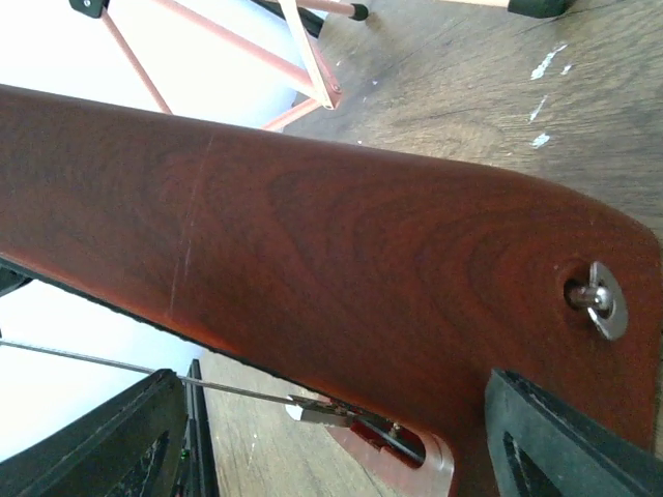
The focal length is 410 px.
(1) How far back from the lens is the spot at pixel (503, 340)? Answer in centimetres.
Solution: Approximately 9.5 cm
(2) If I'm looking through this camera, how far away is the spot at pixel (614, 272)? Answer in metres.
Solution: Approximately 0.107 m
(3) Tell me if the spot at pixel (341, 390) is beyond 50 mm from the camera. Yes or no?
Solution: Yes
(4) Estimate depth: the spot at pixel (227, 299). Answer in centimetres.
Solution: Approximately 8.0 cm
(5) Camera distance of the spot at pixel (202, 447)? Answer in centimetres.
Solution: Approximately 54.0 cm
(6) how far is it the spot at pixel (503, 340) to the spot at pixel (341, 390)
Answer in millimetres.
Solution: Approximately 41 mm
